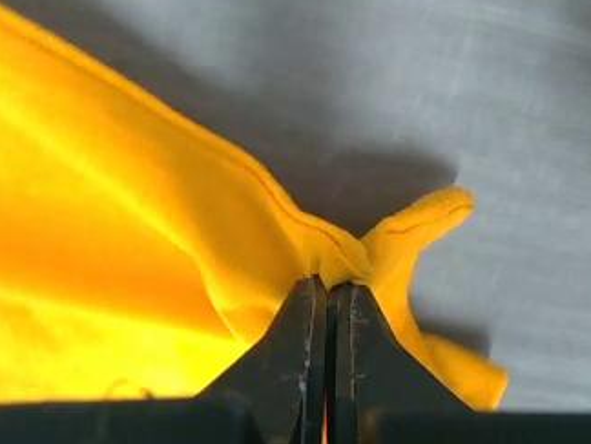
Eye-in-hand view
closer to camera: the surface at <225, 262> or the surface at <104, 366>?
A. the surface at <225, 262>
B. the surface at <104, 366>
A
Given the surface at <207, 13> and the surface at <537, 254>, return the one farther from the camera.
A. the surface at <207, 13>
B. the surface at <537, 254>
B
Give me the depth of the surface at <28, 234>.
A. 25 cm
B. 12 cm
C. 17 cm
C
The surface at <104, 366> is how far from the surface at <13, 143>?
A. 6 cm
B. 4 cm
A
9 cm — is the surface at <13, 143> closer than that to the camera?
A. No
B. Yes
A
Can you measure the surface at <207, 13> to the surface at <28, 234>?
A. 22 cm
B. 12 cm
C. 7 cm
C
